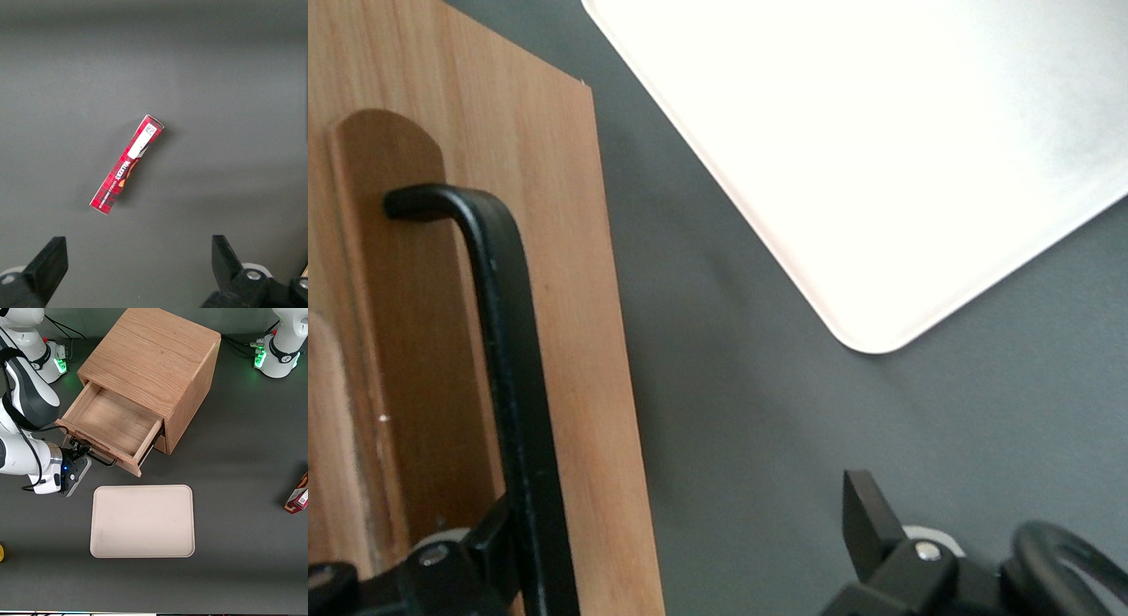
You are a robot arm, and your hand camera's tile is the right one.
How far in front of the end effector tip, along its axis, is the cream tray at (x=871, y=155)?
For the fingertips to be even with the cream tray at (x=871, y=155), the arm must advance 190 mm.
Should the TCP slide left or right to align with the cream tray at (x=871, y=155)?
Aligning the TCP with the cream tray at (x=871, y=155) requires a shift to the right.
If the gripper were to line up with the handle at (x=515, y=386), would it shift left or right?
In the photo, the handle at (x=515, y=386) is found to the left of the gripper.
